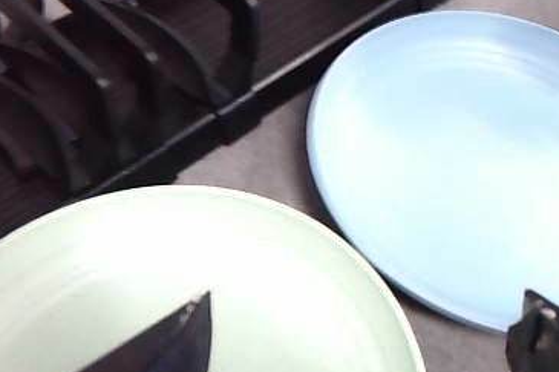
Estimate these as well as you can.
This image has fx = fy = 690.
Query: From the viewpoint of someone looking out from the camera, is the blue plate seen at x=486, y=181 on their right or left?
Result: right
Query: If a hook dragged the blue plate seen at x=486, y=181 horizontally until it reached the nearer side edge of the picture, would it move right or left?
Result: right
